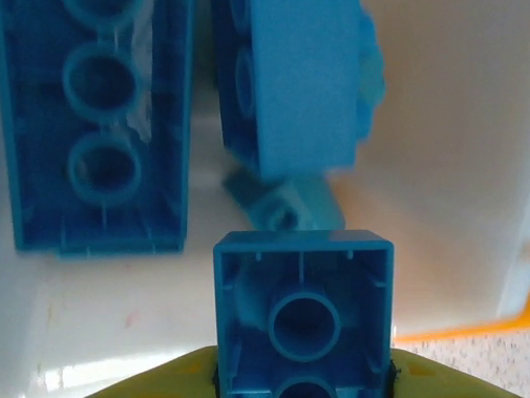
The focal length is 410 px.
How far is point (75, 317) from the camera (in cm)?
13.4
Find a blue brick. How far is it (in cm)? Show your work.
Position in the image: (304, 297)
Opposite edges: (218, 352), (389, 352)
Span in pixels = 389 - 218 = 171 px
True span ≈ 3.2 cm
Distance = focal length · true span / span in pixels = 410 · 3.2 / 171 = 7.7 cm
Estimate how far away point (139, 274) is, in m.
0.14
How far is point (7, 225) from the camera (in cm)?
11.7
